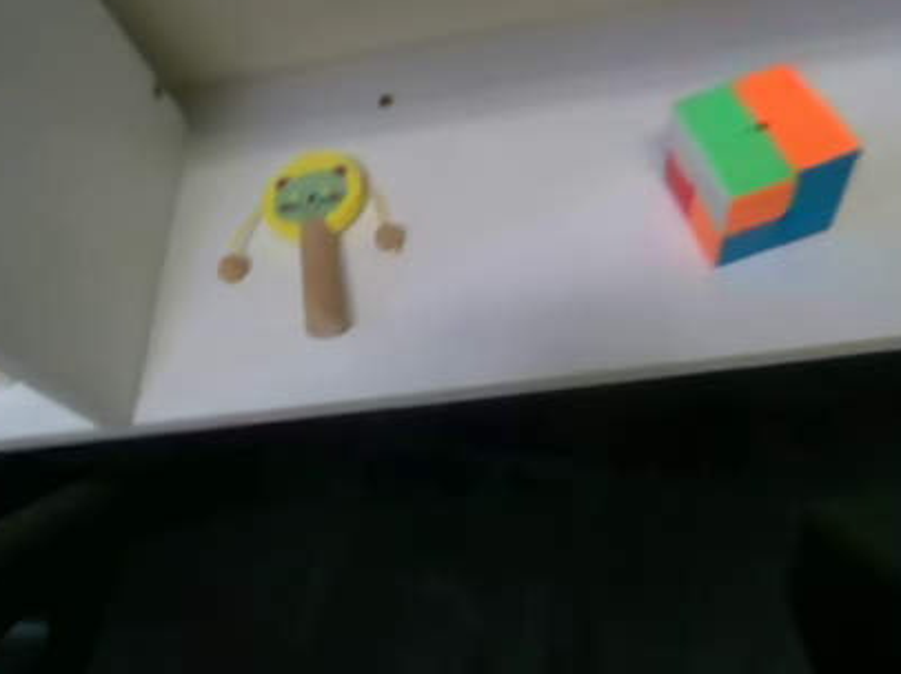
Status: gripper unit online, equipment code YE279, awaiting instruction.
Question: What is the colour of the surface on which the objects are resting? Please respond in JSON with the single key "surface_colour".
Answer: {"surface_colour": "white"}

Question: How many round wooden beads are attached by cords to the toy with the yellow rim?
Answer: There are two round wooden beads attached to it.

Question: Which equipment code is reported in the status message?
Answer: The reported equipment code is YE279.

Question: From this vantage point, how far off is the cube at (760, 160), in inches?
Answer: 10.5 inches

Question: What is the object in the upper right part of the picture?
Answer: It is a multicoloured puzzle cube.

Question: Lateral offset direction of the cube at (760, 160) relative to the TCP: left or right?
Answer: right

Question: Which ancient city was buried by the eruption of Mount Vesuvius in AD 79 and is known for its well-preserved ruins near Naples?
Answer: Pompeii

